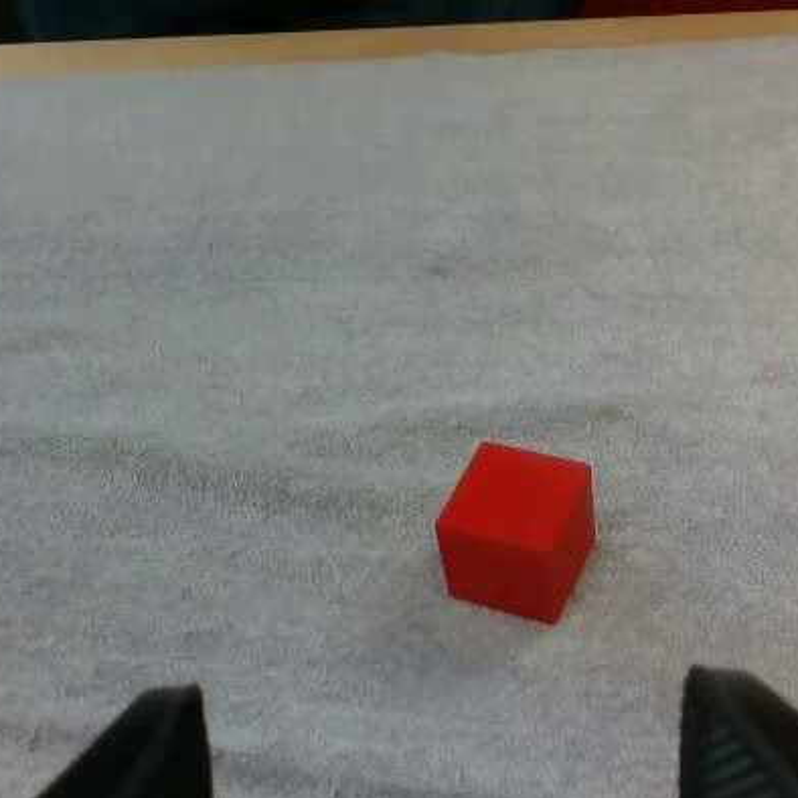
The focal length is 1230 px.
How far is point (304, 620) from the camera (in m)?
0.43
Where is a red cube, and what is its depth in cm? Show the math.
Pixel: (517, 531)
Edge pixels: (494, 608), (538, 452)
Size in the image = sqrt((538 - 494)^2 + (608 - 452)^2) = 162 px
Actual size ≈ 5.4 cm
Distance from the camera = focal length * actual size / size in the image = 1230 * 5.4 / 162 = 41.0 cm
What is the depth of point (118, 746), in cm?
10.9
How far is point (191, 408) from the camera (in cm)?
51.5
